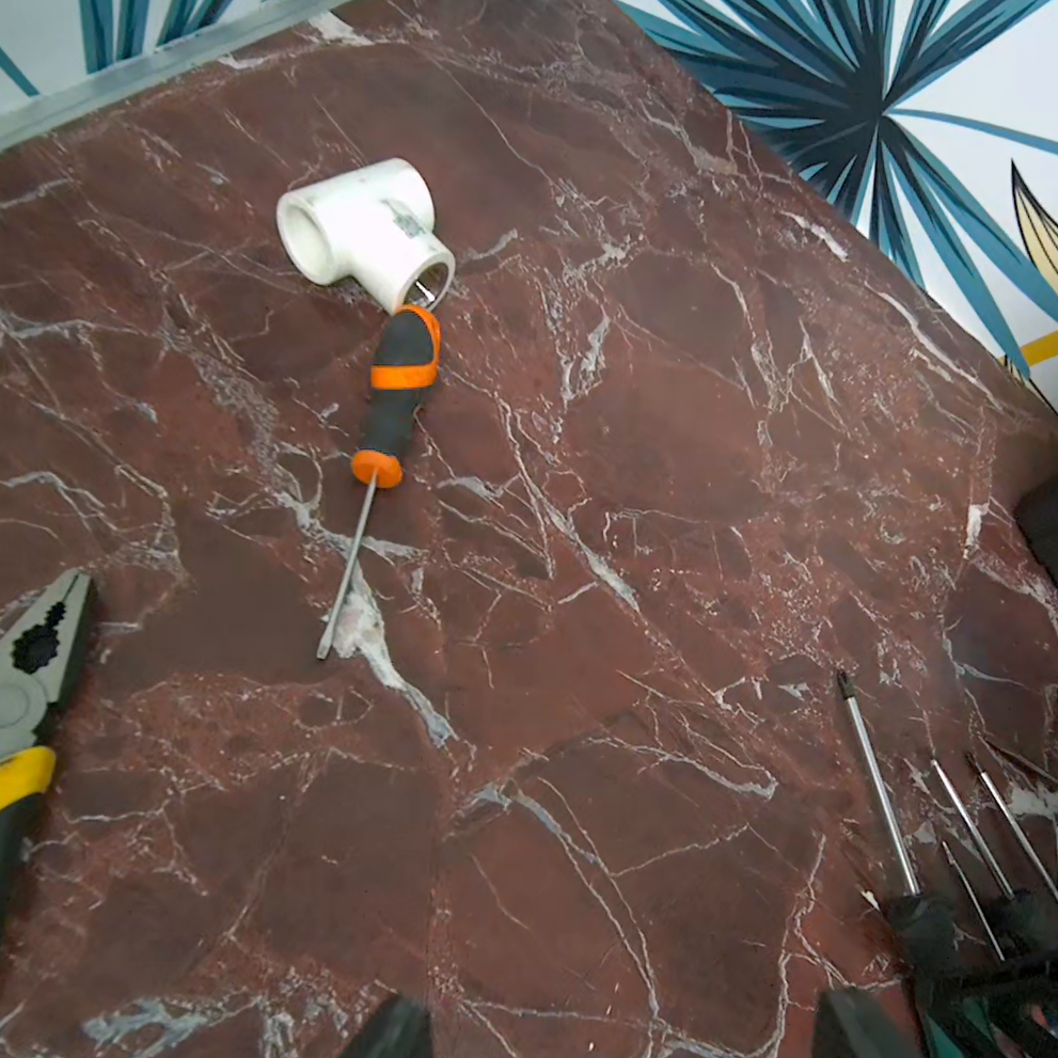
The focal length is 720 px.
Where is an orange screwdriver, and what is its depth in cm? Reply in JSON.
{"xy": [407, 351], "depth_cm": 30.2}
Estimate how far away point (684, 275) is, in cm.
43.2
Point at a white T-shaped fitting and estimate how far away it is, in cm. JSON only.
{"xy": [350, 222], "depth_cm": 30.4}
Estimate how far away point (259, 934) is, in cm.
23.0
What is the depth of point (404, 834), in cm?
25.7
